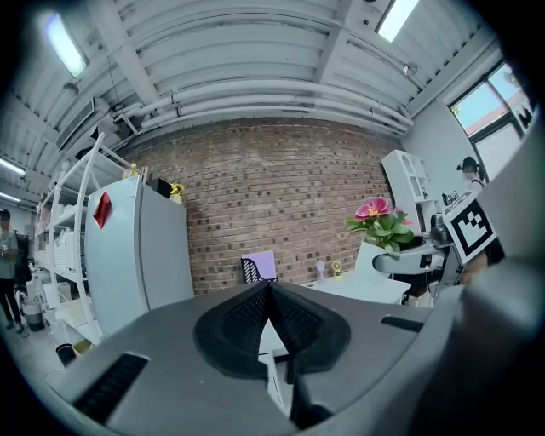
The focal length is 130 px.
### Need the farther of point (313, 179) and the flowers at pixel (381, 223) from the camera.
point (313, 179)

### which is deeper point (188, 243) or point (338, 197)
point (338, 197)

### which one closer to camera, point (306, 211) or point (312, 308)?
point (312, 308)

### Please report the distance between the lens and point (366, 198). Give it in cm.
127.5

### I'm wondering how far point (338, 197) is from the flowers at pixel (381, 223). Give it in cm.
118.5

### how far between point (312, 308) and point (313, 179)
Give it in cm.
130.4

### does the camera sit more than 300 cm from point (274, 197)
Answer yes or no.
no

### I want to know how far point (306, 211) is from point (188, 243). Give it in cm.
108.5

